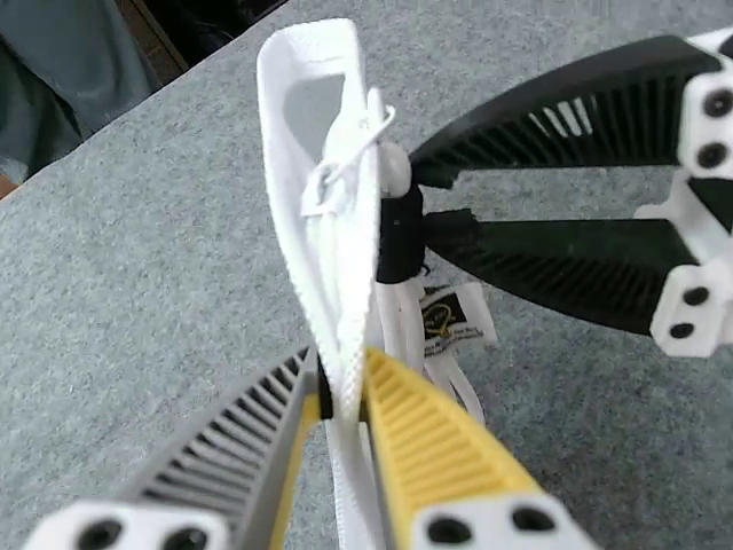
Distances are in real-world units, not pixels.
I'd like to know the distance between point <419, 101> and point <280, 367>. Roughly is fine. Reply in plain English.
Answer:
The real-world distance between point <419, 101> and point <280, 367> is approximately 33 centimetres.
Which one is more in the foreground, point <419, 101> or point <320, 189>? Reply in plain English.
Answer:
Weighing point <419, 101> against point <320, 189> for camera distance, the nearer is point <320, 189>.
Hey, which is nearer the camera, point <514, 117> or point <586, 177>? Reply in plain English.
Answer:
Of point <514, 117> and point <586, 177>, the camera is closer to point <514, 117>.
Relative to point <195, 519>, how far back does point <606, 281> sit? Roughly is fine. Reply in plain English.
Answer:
The distance from the camera to point <606, 281> exceeds that to point <195, 519> by 6 centimetres.
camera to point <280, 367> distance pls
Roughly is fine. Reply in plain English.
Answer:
The distance from the camera to point <280, 367> is 12 centimetres.
